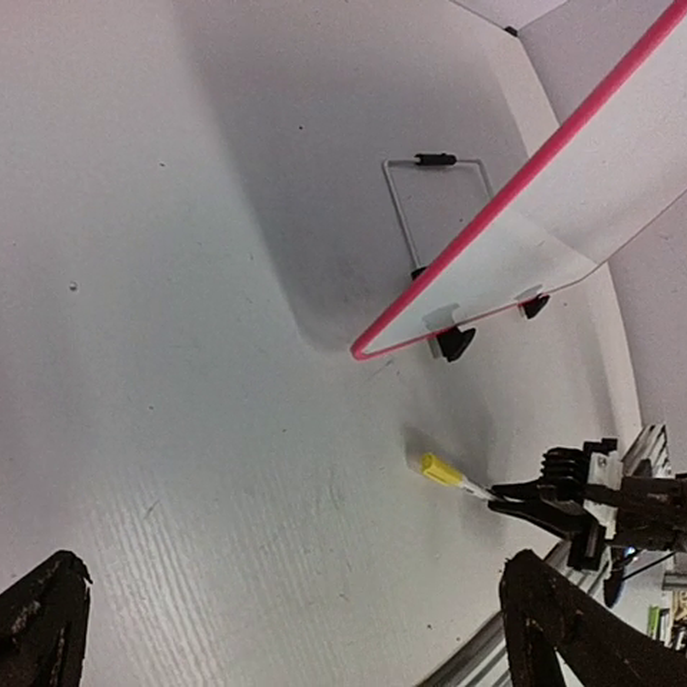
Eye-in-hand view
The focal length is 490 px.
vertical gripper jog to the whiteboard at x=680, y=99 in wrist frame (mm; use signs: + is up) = 119
